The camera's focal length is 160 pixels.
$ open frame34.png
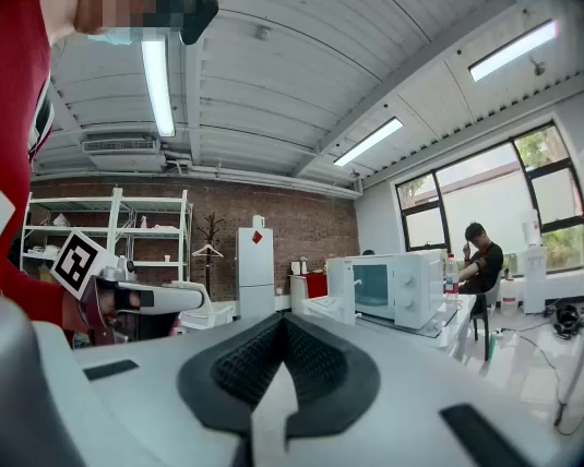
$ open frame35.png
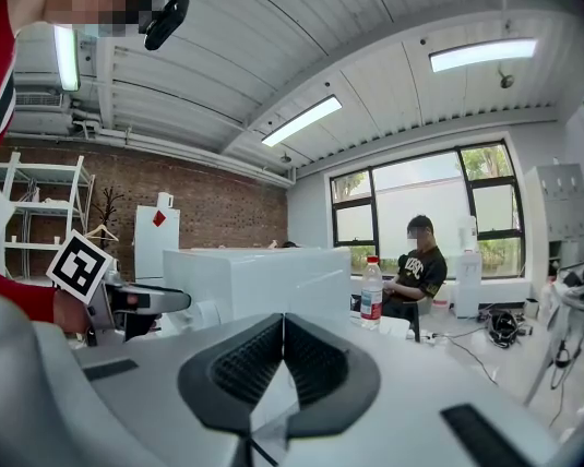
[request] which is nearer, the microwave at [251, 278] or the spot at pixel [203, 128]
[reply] The microwave at [251, 278].
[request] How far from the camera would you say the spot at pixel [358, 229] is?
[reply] 9.8 ft.
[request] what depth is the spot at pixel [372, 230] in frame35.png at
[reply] 9.2 ft.
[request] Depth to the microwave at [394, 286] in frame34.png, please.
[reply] 1.6 ft.
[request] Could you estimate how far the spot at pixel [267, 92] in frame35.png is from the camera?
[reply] 5.1 ft.
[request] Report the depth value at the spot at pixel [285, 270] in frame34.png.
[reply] 9.6 ft.
